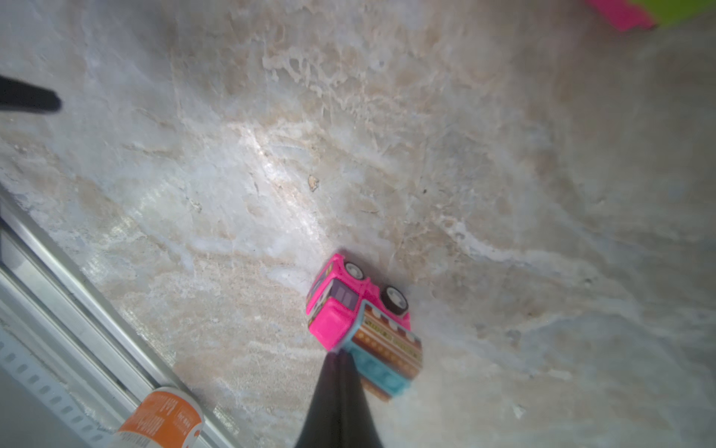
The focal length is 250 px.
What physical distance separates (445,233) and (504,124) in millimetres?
44

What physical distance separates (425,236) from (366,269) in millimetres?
31

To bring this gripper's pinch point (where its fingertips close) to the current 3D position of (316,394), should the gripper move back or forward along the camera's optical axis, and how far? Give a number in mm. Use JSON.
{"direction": "back", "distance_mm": 23}

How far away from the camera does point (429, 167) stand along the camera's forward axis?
99 millimetres

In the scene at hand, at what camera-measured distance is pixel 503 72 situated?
3.36 inches

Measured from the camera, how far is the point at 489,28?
0.270 feet

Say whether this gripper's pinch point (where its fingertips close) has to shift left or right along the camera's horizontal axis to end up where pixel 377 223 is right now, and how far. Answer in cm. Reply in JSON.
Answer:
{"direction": "right", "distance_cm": 1.8}

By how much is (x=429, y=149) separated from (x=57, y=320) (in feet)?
0.84

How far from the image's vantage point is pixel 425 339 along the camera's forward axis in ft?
0.42

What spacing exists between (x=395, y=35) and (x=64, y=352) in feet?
0.91

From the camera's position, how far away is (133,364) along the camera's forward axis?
174 millimetres

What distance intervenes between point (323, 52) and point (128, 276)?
0.512 ft

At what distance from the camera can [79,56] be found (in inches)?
4.24

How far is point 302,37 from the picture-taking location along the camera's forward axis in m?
0.09

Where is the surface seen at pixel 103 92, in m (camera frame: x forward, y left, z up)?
(0.111, 0.105, 0.055)

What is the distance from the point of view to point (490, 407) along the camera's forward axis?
13.4 centimetres

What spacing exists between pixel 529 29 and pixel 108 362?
289mm

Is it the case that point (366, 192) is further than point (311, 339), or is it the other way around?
point (311, 339)

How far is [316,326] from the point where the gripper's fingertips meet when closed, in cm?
1.6

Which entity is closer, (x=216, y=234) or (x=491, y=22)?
(x=491, y=22)

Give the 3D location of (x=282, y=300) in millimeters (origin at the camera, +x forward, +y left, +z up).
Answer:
(133, 30, -38)

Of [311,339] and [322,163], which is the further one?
[311,339]

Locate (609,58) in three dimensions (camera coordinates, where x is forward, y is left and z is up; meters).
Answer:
(0.080, -0.086, 0.049)

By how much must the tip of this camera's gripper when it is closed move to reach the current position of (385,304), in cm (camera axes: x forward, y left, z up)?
(1.5, -2.1, 1.7)

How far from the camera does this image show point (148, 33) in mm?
100
